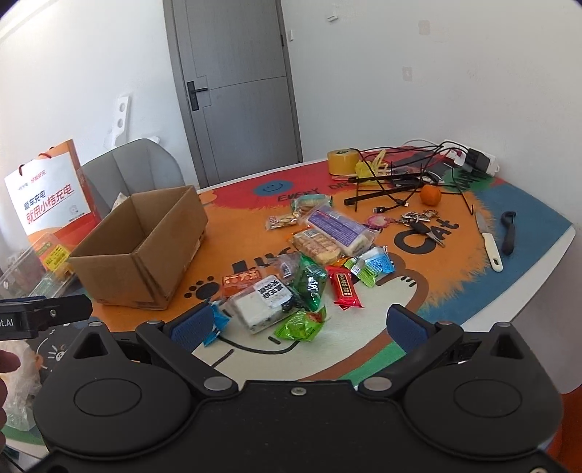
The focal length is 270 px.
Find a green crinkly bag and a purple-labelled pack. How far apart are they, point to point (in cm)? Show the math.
Green crinkly bag: pixel (300, 326), depth ~ 25.9 cm
Purple-labelled pack: pixel (337, 227), depth ~ 39.3 cm
Gap in the image plane ~ 11.6 cm
Depth gap = 39.3 - 25.9 = 13.4 cm
Total distance = sqrt(gap in the image plane**2 + depth gap**2) = sqrt(11.6**2 + 13.4**2) = 17.7 cm
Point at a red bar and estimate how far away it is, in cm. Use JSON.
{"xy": [346, 287], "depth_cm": 30.8}
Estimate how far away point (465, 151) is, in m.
0.553
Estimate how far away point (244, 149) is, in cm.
202.3
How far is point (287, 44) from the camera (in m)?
1.668
